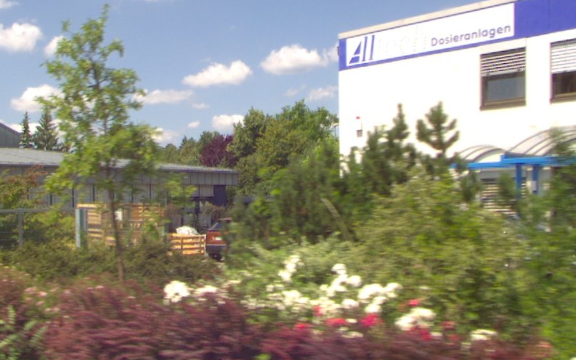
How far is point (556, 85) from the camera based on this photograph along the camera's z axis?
16.0 m

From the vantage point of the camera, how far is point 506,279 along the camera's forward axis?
262 inches

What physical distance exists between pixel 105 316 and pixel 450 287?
287cm

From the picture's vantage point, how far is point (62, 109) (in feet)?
25.6

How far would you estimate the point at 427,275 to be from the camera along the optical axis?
5.83 metres

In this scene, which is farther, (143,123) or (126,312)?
(143,123)

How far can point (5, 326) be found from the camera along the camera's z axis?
520 centimetres

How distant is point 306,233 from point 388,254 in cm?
215

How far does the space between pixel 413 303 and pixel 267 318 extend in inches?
68.1

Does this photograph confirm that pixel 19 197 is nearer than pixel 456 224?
No

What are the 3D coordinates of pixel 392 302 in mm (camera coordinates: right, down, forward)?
(938, 1079, 6164)

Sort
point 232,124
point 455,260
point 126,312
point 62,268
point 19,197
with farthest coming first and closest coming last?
1. point 232,124
2. point 19,197
3. point 62,268
4. point 455,260
5. point 126,312

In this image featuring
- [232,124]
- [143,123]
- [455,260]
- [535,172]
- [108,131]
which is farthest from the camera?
[232,124]

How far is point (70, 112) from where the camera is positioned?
25.0ft

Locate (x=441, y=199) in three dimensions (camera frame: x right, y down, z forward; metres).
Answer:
(1.34, 0.17, 6.05)

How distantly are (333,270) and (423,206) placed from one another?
51.2 inches

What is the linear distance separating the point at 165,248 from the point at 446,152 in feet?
16.6

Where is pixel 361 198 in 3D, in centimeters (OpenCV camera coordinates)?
(92, 24, 867)

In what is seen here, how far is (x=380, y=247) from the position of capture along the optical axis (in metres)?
6.71

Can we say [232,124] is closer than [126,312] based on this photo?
No

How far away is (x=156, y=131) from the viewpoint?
23.2 feet

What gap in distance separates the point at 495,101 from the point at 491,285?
429 inches

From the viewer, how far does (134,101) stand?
8.43m
